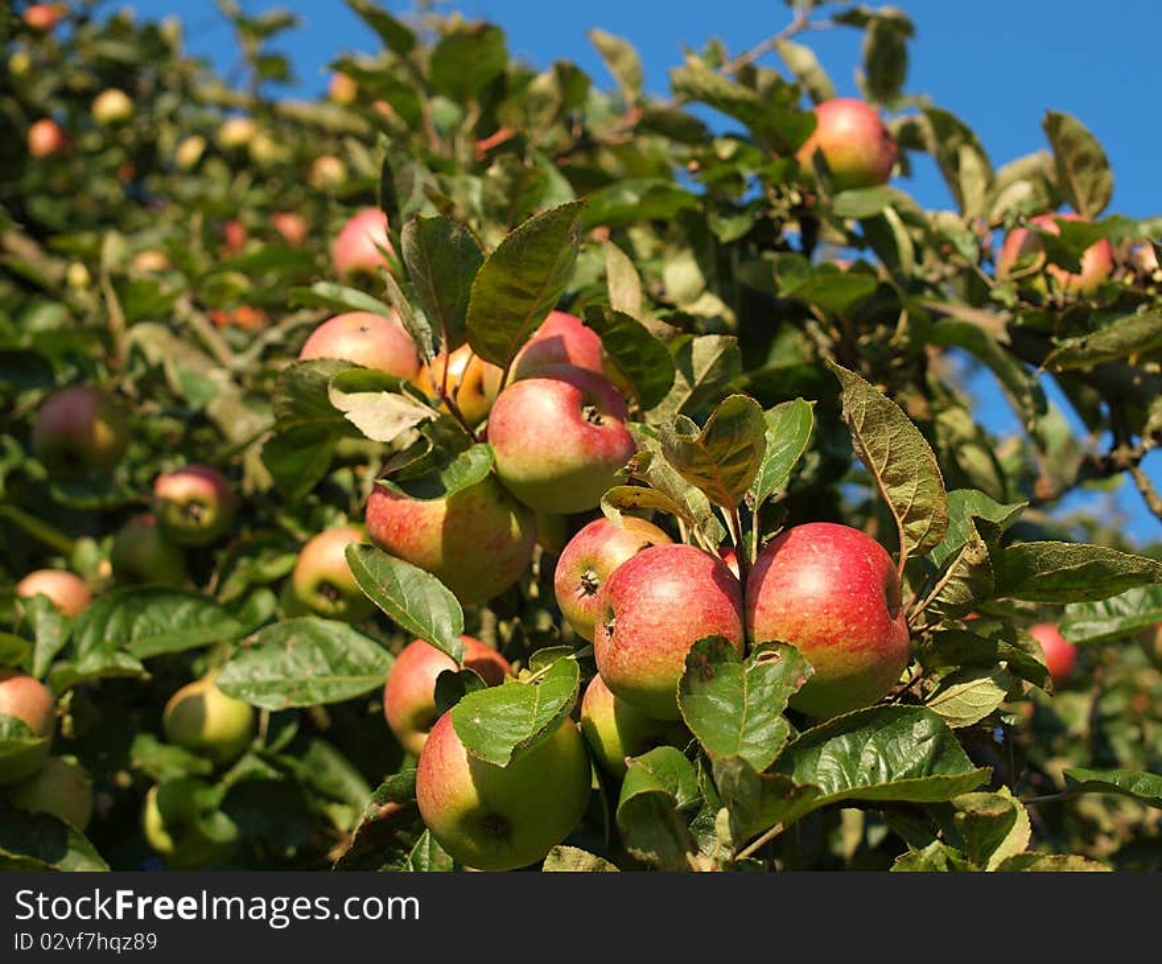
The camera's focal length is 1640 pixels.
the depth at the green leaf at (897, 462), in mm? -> ~636 millimeters
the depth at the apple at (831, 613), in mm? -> ~600 millimeters
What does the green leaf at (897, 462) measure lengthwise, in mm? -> ~81 millimeters
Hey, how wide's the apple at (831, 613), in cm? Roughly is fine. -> ~7 centimeters
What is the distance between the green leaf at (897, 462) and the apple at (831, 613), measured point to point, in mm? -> ~73 millimeters
